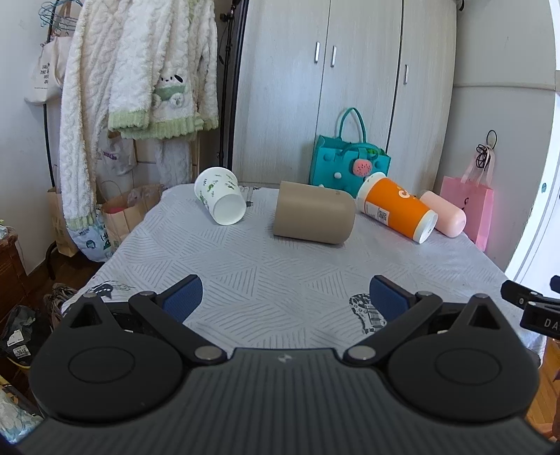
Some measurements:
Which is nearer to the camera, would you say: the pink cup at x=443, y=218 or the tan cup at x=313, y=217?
tan cup
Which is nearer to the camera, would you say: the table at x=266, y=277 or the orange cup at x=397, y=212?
table
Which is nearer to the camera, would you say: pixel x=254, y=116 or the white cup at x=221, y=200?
white cup at x=221, y=200
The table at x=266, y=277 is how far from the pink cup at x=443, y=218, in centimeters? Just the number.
36.5
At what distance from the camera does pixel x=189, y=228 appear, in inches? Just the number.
13.9
